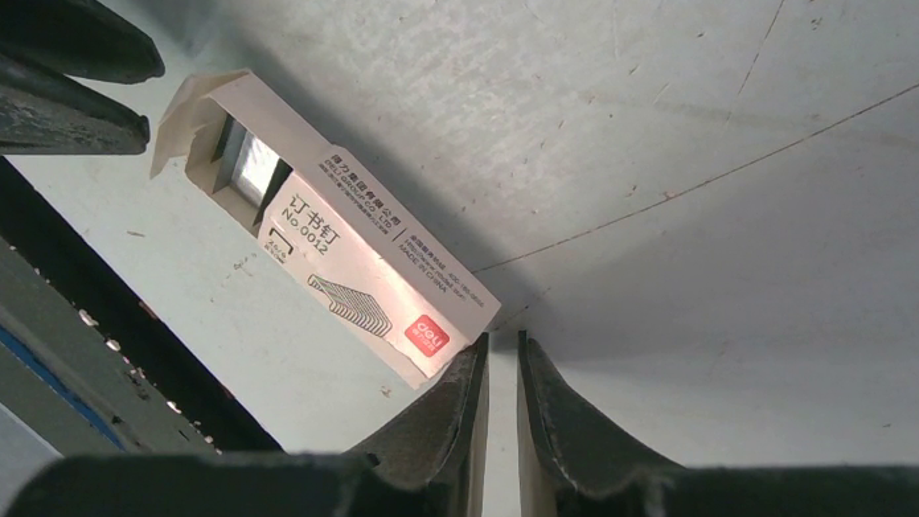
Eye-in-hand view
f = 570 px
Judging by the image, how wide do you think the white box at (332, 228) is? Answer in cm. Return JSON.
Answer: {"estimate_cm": 3.0}
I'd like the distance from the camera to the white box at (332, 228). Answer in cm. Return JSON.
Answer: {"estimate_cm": 12.3}
